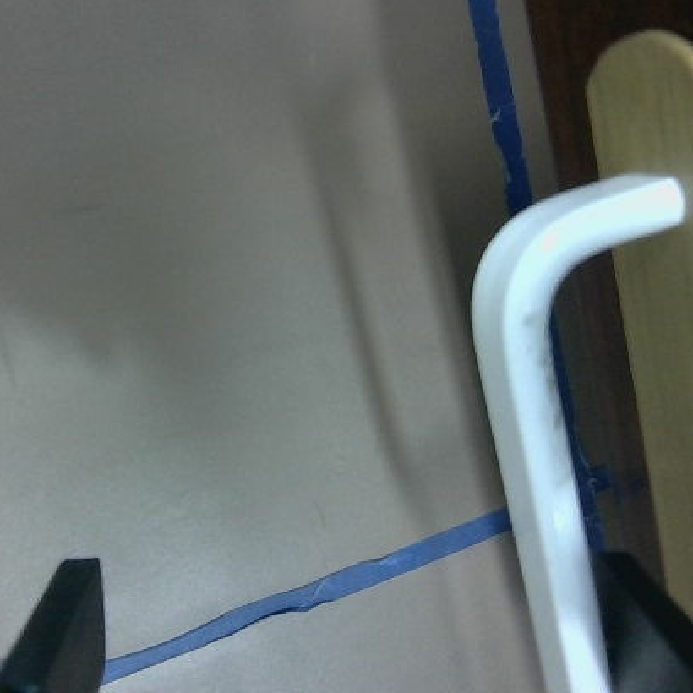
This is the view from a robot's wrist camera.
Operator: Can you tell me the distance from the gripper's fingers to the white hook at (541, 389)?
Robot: 6 centimeters
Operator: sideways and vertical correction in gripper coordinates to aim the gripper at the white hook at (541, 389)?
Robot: right: 4 centimeters, up: 4 centimeters
